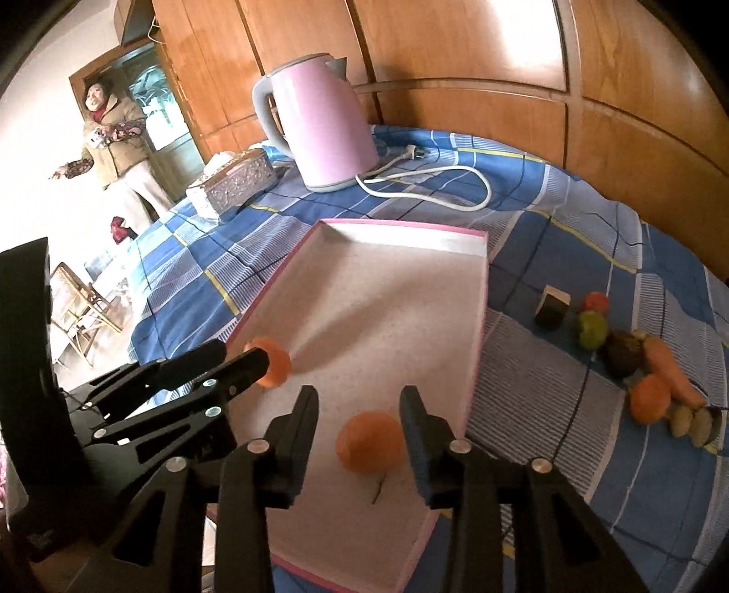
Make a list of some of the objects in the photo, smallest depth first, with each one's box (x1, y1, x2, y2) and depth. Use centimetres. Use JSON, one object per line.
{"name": "orange fruit", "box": [335, 411, 405, 474], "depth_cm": 14.6}
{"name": "green lime", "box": [577, 311, 610, 351], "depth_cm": 16.2}
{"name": "small red tomato", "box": [582, 291, 609, 316], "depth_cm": 17.6}
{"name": "white rectangular tray", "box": [228, 219, 488, 593], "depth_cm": 24.3}
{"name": "pink electric kettle", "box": [252, 53, 378, 192], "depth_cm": 36.0}
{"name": "silver tissue box", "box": [186, 148, 277, 222], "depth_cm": 48.4}

